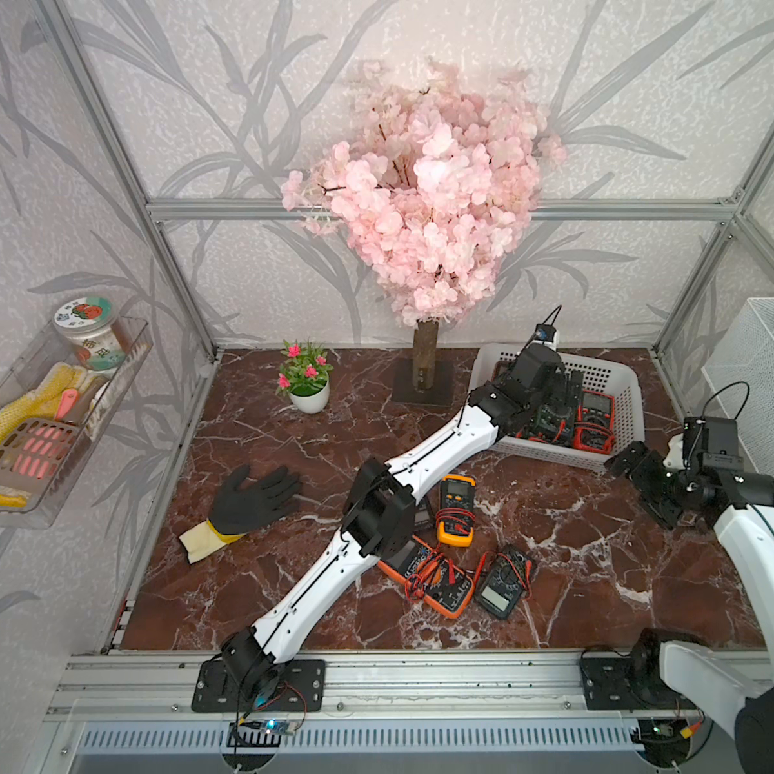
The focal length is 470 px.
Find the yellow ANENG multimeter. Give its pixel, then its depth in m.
(456, 521), 0.888 m
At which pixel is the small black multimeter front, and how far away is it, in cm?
(502, 578), 82.7 cm
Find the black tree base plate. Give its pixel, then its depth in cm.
(440, 397), 113.2 cm
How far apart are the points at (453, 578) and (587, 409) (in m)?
0.470
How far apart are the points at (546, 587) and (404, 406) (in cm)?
48.8
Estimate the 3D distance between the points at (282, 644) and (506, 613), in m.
0.370
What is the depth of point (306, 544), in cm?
90.6
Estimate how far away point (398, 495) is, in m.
0.628
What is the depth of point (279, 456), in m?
1.033
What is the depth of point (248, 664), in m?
0.648
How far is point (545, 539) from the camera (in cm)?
91.2
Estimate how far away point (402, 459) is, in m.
0.666
